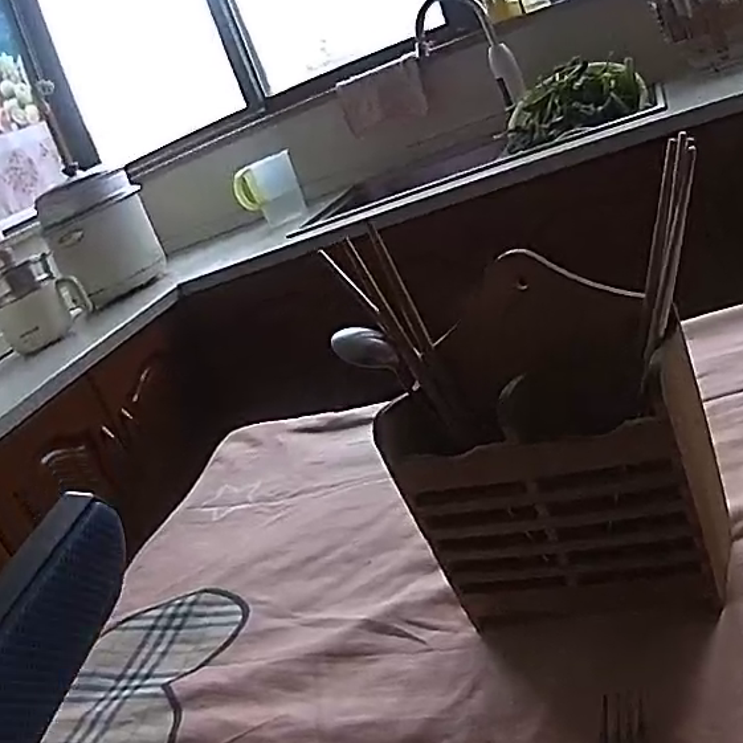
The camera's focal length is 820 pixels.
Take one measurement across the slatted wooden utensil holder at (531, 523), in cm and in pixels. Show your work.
True size ≈ 19.0 cm
Edge pixels: (498, 259), (586, 611)
Size in the image = √((586 - 498)² + (611 - 259)²) = 363 px
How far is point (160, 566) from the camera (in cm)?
61.0
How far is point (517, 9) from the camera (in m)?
1.93
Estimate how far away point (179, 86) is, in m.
2.41
